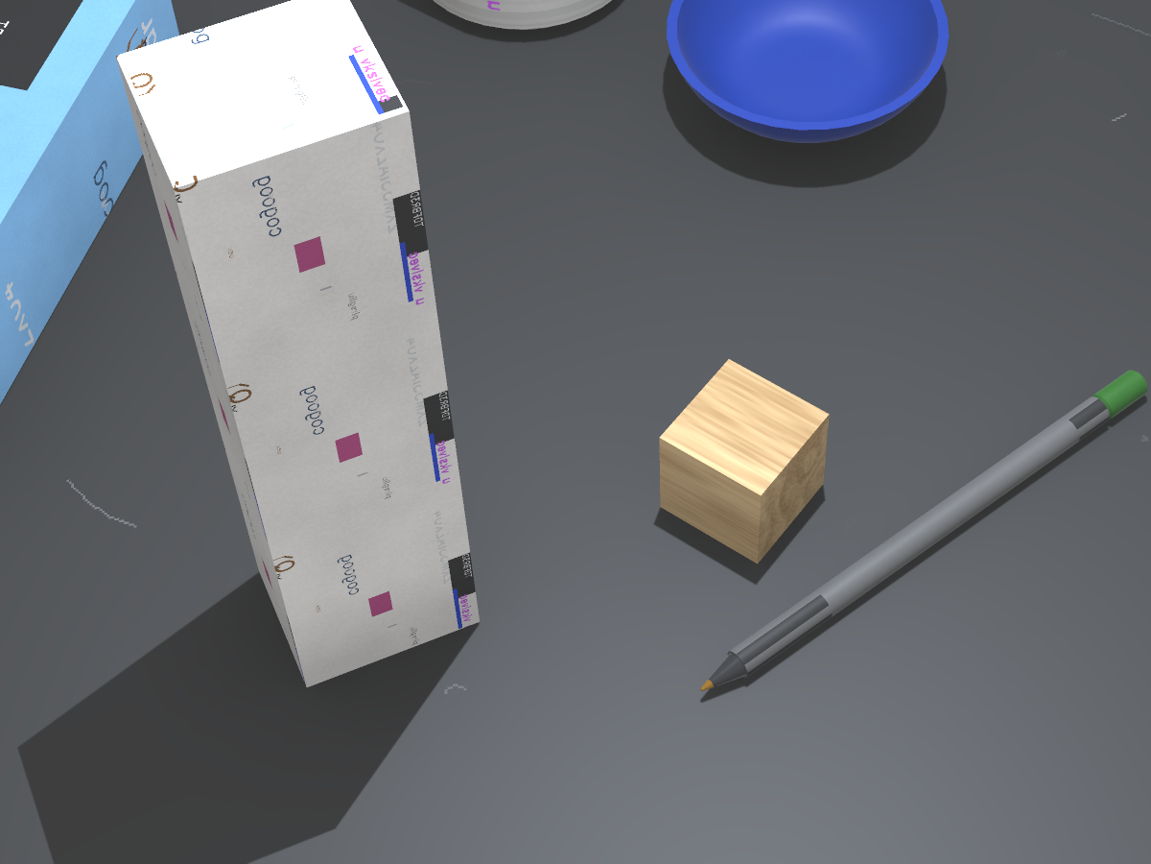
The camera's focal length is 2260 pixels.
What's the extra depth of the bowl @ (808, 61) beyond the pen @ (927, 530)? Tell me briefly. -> 10.4 cm.
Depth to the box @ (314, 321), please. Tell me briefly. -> It's roughly 45.5 cm from the lens.
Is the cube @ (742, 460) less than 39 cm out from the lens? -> no
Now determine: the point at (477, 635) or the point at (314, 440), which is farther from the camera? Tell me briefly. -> Farther: the point at (477, 635)
